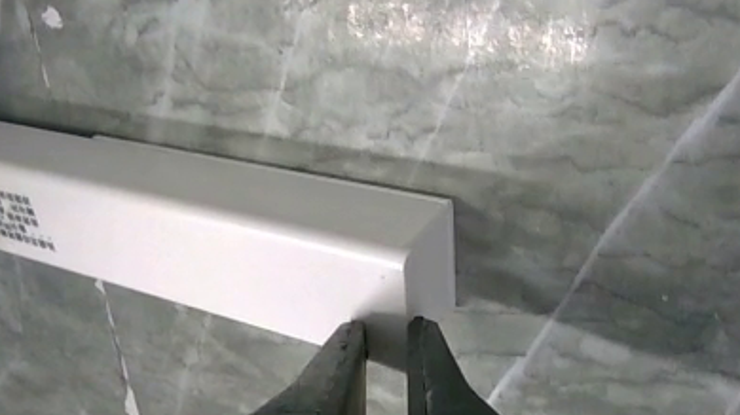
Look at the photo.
<question>My fingers vs the detached white back cover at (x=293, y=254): how far apart, left to right (millimetres)? A rough figure will do.</question>
<answer>left 18</answer>
<question>Along the tool's pointing axis, how far past the tip is the detached white back cover (millimetres)? A rough figure will do. Number only.</question>
<answer>9</answer>
